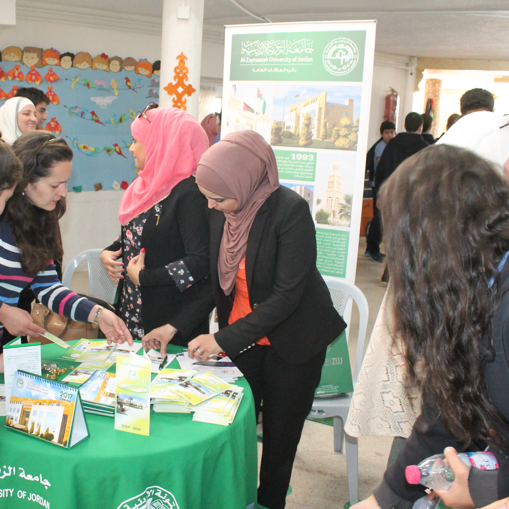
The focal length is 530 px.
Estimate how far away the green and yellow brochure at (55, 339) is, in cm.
173.5
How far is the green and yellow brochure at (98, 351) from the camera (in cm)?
195.4
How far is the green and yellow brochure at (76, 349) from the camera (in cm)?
196.5
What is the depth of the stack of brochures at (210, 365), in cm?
187.2
